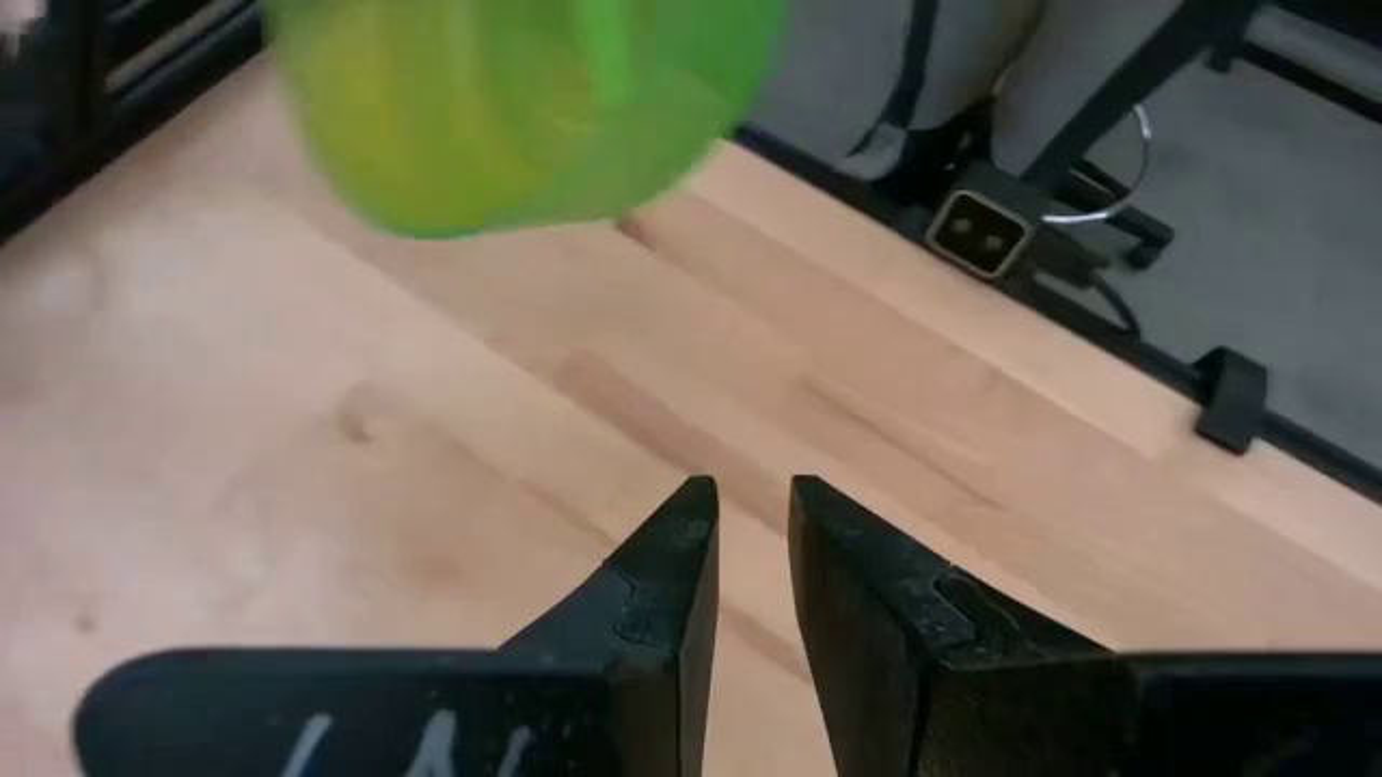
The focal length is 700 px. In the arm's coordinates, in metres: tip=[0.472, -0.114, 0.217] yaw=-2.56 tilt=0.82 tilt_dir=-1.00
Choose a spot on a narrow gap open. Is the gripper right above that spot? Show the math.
Narrow gap open: pixel (750, 529)
Spot straight below the gripper: (715, 666)
Offset right in the picture: about 0.017 m
Offset up in the picture: about 0.060 m
Picture right, in the arm's axes = (cos(yaw), sin(yaw)) = (cos(-2.56), sin(-2.56)) = (-0.836, -0.549)
Picture up, in the arm's axes = (-sin(yaw), cos(yaw)) = (0.549, -0.836)
Move = offset right * picture right + offset up * picture up = 0.017 * (-0.836, -0.549) + 0.060 * (0.549, -0.836) = (0.019, -0.059) m
New position = tip + move = (0.472, -0.114) + (0.019, -0.059) = (0.491, -0.173) m
Distance to move = sqrt(0.019^2 + (-0.059)^2) = 0.062 m
Lined up (within 0.02 m)? 0.062 >= 0.02, so no
